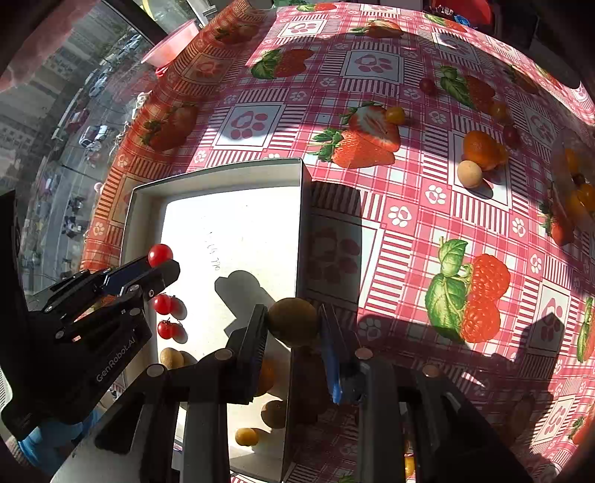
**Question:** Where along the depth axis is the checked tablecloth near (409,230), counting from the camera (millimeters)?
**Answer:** around 166 mm

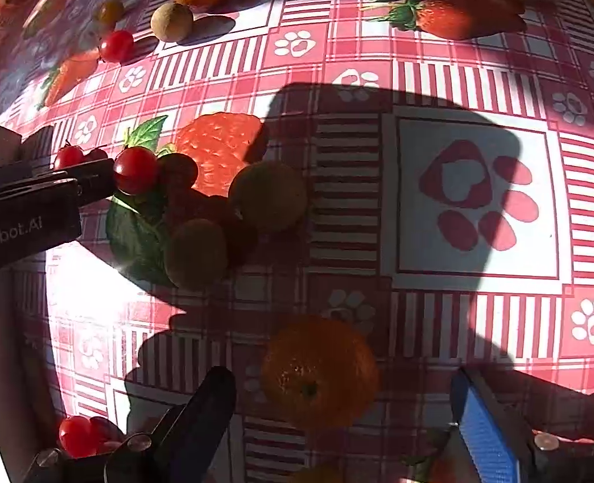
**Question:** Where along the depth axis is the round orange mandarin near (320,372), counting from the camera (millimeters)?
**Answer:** around 92 mm

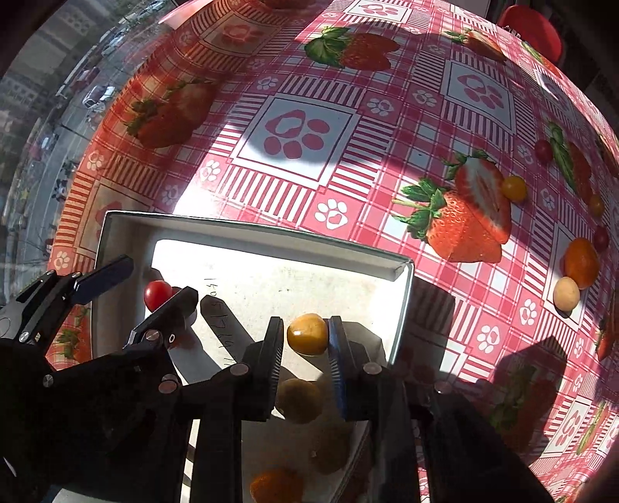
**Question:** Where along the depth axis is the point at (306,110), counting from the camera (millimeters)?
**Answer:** around 149 mm

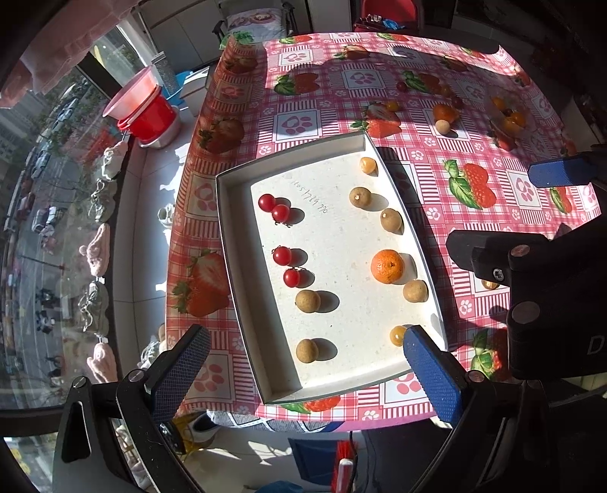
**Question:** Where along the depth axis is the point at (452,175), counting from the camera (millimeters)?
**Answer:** around 273 mm

